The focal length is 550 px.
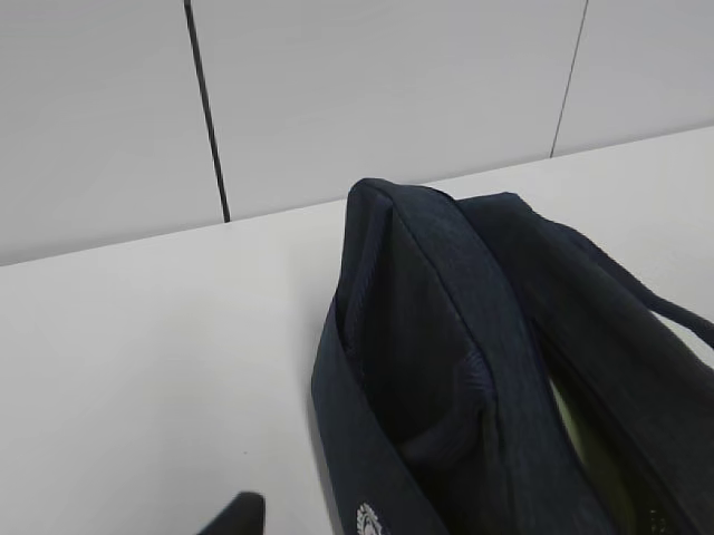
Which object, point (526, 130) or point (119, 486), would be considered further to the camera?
point (526, 130)

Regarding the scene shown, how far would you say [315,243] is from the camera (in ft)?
1.746

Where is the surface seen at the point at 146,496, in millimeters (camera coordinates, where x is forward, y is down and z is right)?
(347, 155, -132)

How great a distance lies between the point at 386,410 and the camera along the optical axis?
27.0 cm

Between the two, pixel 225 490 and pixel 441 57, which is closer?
pixel 225 490

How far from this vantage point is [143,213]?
0.520 m

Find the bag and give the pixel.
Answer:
[480, 369]

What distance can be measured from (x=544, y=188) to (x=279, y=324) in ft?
1.098

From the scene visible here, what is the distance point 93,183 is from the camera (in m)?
0.486

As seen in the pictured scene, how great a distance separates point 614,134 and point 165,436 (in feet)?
1.955

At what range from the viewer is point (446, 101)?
56.1cm

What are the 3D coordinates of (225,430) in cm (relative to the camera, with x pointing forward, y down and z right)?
(38.2, 12.6, -9.1)

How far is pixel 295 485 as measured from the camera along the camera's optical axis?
1.163 ft

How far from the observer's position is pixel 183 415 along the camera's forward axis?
39.1cm

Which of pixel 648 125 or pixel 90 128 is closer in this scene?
pixel 90 128

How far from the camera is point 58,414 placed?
1.281ft

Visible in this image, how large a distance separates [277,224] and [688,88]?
1.707 ft

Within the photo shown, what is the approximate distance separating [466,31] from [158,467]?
0.448m
